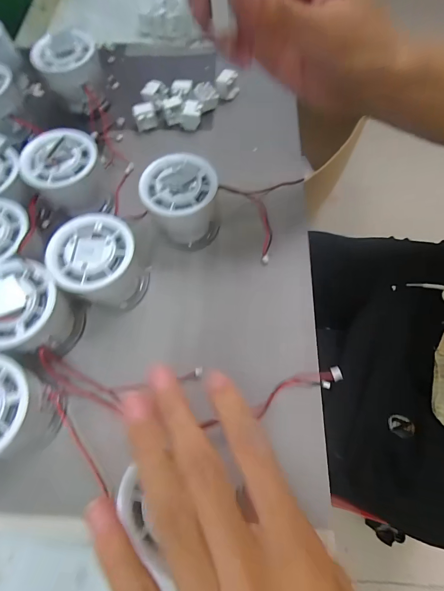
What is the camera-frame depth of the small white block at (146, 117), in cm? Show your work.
Edges: (140, 102), (150, 130)
Actual size across the view ≈ 3.0 cm
Apparent size = √((150 - 140)² + (130 - 102)²) = 30 px
Focal length ≈ 310 px
Distance from the camera = focal length · actual size / apparent size = 310 · 3.0 / 30 = 31.0 cm
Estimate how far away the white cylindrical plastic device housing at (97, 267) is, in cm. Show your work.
Edges: (48, 271), (148, 271)
Actual size across the view ≈ 7.4 cm
Apparent size = 148 - 48 = 100 px
Distance from the camera = focal length · actual size / apparent size = 310 · 7.4 / 100 = 22.9 cm
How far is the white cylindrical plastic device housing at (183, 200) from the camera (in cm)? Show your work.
Edges: (180, 153), (181, 245)
Actual size across the view ≈ 7.5 cm
Apparent size = √((181 - 180)² + (245 - 153)²) = 92 px
Distance from the camera = focal length · actual size / apparent size = 310 · 7.5 / 92 = 25.3 cm
